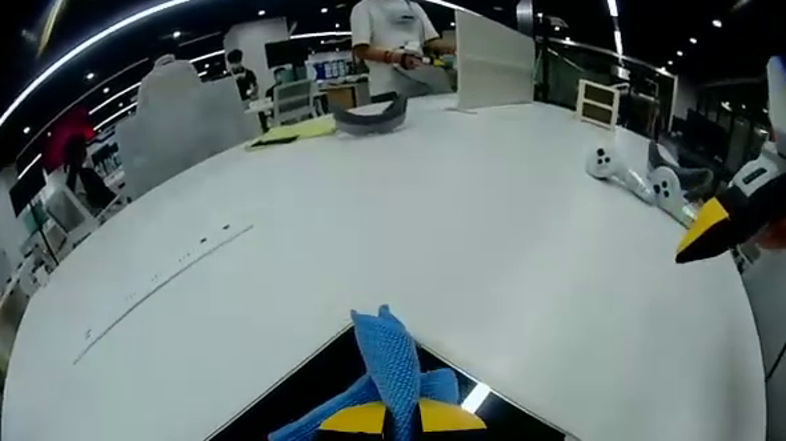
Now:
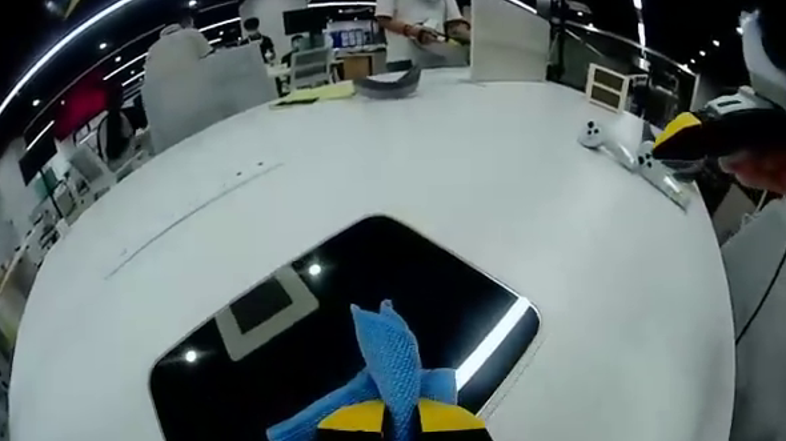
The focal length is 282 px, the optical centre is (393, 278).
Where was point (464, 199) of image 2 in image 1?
[478, 276]
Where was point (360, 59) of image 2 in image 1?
[343, 90]
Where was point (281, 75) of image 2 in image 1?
[265, 109]
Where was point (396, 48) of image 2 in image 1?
[378, 79]
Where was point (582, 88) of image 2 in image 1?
[573, 106]
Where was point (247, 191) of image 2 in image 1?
[211, 265]
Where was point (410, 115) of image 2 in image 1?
[398, 151]
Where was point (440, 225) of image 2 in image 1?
[452, 324]
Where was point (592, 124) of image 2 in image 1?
[602, 152]
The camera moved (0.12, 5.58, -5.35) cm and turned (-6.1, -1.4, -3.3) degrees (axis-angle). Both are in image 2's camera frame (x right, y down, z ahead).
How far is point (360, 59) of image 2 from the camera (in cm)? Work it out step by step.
Same point in image 1: (343, 90)
Lens distortion: too large to triangulate
Depth by eye ≈ 351.5 cm
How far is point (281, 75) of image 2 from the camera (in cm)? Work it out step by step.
Same point in image 1: (265, 109)
Lens distortion: too large to triangulate
Depth by eye ≈ 257.8 cm
